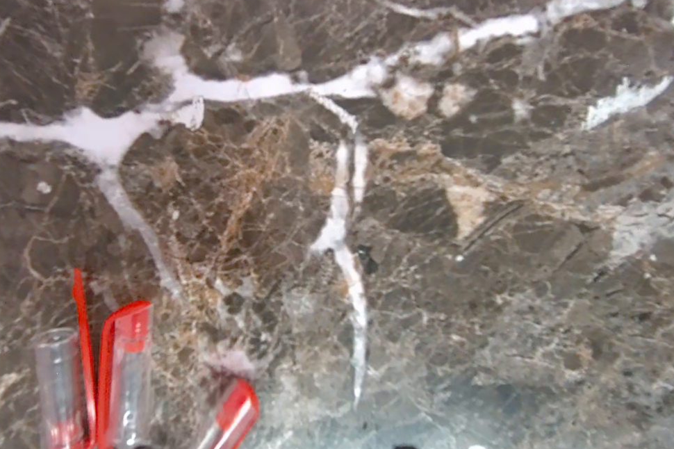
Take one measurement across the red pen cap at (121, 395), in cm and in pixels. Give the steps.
Real span ≈ 1.4 cm
Edges: (98, 395), (153, 395)
Apparent span = 153 - 98 = 55 px
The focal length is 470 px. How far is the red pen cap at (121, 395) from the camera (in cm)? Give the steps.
Distance from the camera = focal length · real span / apparent span = 470 · 1.4 / 55 = 12.0 cm
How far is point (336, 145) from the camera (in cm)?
13.1
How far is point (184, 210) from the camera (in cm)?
12.8
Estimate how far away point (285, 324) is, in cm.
13.4
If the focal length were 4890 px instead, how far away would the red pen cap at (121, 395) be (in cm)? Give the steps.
Distance from the camera = focal length · real span / apparent span = 4890 · 1.4 / 55 = 124.5 cm
